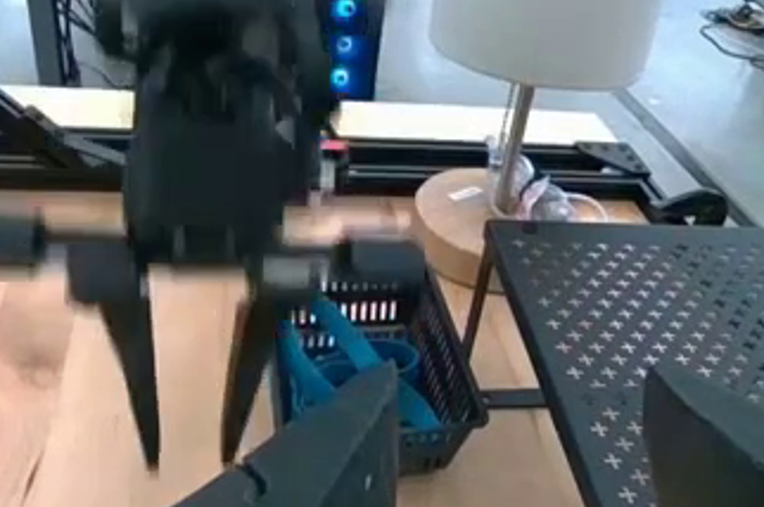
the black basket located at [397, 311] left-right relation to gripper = left
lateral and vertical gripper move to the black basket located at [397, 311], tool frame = left: 54 millimeters, down: 159 millimeters
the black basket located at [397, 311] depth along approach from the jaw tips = 392 millimeters
